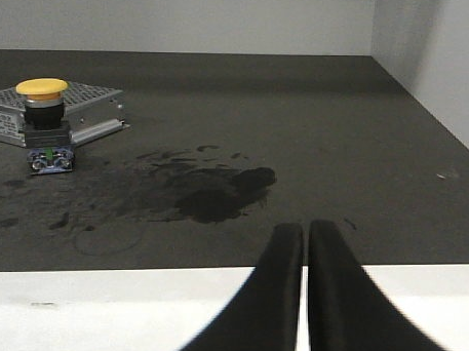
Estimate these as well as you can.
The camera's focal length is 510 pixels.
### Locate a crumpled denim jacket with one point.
Not visible.

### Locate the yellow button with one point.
(42,104)

